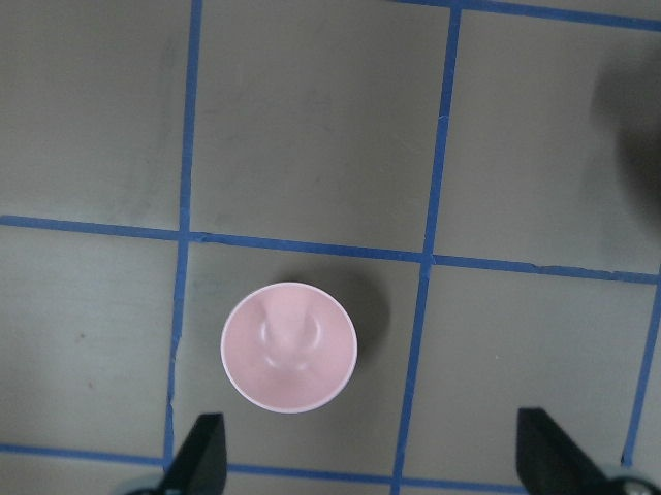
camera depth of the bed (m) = not found
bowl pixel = (290,348)
